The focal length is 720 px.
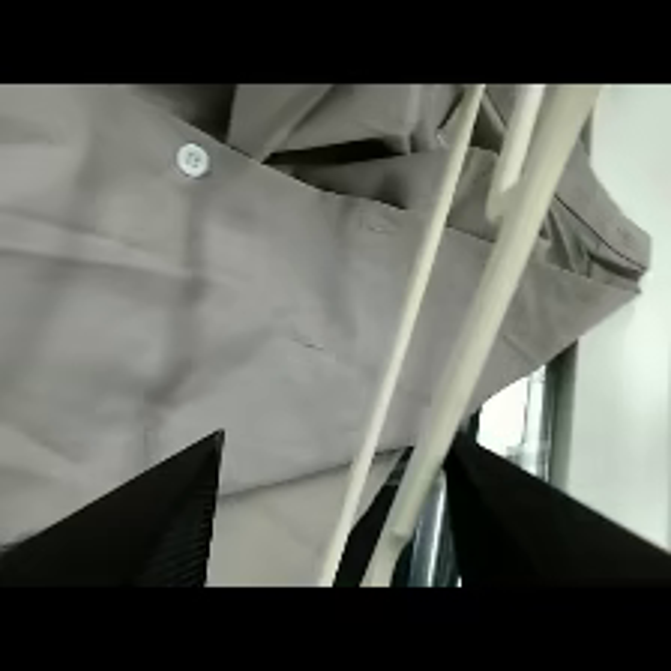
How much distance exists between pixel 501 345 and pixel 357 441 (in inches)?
3.47

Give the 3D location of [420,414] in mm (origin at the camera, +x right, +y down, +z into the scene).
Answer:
(48, 30, 319)

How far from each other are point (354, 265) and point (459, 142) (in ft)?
0.297

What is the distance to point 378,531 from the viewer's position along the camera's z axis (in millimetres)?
305

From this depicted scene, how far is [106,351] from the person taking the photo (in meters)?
0.281

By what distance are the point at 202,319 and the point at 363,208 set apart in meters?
0.094

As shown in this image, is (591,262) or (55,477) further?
(591,262)

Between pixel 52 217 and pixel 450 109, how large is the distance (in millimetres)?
202

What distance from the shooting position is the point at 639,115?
0.427 m

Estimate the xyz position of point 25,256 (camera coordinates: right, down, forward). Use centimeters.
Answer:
(-10.9, -3.5, 27.3)

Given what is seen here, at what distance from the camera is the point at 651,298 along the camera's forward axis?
391mm

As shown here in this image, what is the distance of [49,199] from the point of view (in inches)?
10.86

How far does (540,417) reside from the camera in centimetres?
35.5

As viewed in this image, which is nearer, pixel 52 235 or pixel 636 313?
pixel 52 235

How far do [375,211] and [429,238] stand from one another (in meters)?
0.029

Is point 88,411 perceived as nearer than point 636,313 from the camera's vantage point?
Yes

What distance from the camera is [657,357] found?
0.382 m

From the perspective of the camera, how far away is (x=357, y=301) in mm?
318

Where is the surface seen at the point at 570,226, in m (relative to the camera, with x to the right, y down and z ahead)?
(0.136, -0.064, 0.379)

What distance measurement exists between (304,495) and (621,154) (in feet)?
0.907

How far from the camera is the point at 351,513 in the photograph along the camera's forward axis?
0.301m
